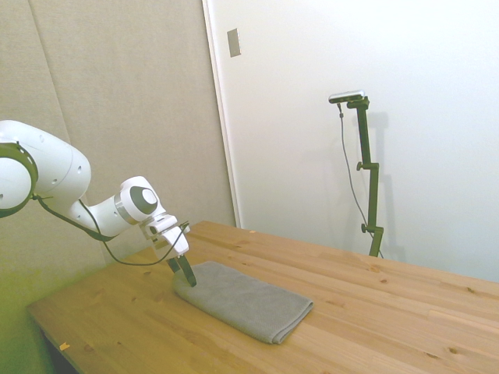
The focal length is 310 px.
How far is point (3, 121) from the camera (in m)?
0.498
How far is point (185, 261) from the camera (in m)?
0.855
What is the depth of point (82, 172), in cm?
59.0
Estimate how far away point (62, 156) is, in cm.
55.2
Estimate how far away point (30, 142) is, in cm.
50.2
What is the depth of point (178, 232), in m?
0.827
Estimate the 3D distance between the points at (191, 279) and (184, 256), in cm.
6.7
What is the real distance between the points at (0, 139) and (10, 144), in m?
0.048
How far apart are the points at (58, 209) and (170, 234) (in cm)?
26.9
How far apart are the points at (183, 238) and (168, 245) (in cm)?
5.6
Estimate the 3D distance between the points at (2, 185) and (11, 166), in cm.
2.9
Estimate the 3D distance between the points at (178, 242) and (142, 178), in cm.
21.7
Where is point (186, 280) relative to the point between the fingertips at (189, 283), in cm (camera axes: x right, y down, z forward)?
-1.6, 0.3, 3.3
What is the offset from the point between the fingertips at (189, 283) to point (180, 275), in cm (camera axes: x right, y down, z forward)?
-3.4, -1.5, 2.9
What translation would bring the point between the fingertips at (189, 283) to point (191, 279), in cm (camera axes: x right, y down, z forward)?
1.2, -2.3, -3.9
